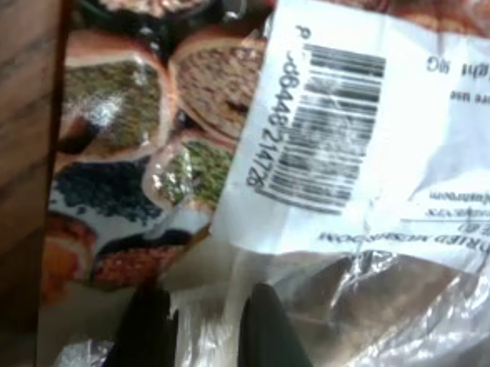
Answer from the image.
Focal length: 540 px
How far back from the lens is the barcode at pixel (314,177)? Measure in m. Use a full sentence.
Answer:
Seen from the camera, the barcode at pixel (314,177) lies at a depth of 0.087m.
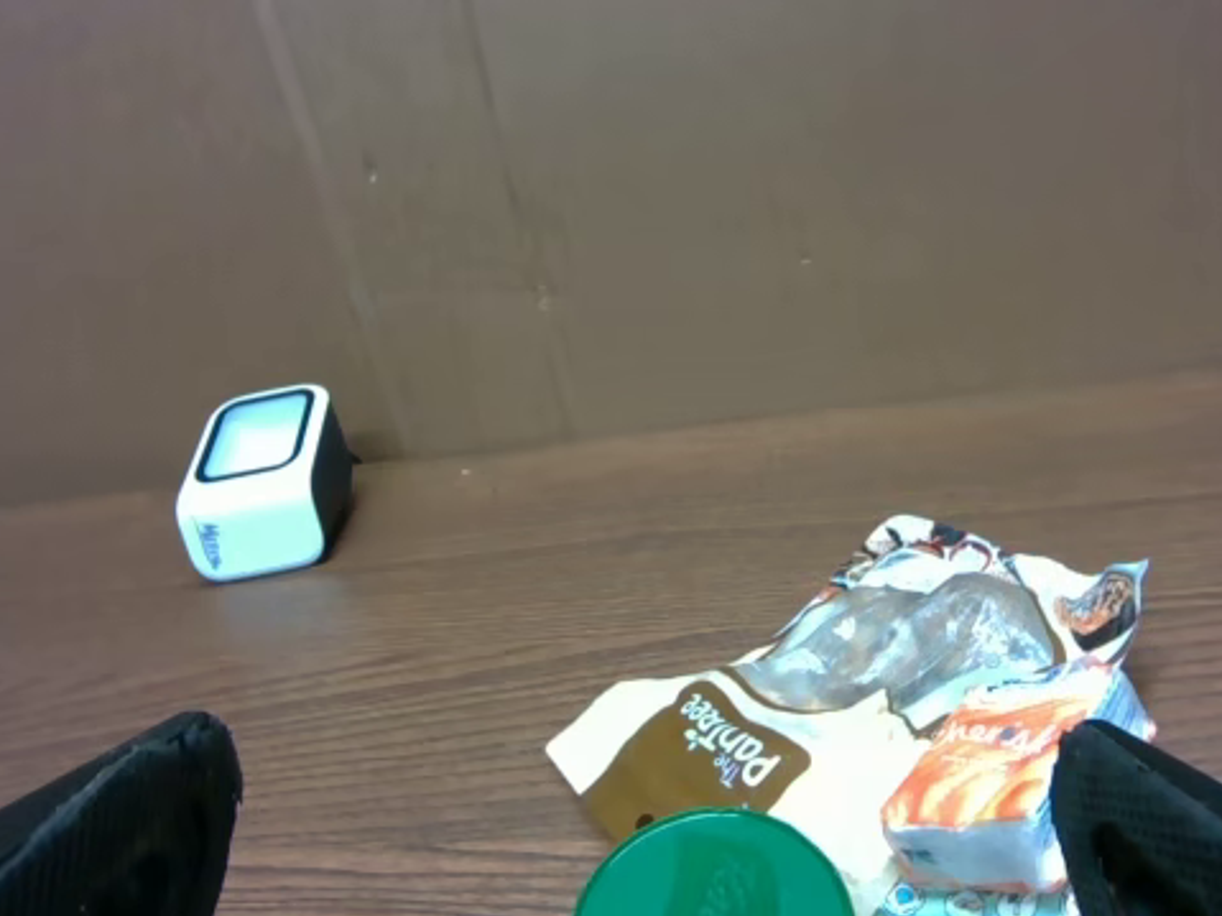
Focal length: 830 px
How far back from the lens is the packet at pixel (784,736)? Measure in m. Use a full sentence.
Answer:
Seen from the camera, the packet at pixel (784,736) lies at a depth of 0.292m.
